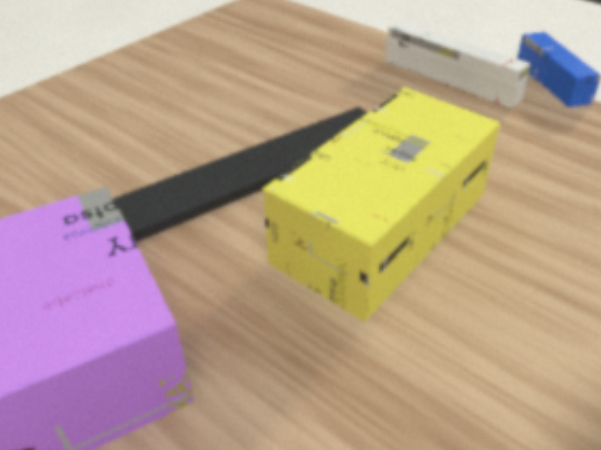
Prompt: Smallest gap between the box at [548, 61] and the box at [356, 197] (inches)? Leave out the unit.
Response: 4.2

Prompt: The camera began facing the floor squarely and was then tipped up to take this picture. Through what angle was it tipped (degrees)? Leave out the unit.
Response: 48

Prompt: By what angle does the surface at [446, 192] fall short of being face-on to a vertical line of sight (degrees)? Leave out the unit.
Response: 89

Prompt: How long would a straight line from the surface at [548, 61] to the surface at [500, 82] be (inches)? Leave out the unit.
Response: 1.6

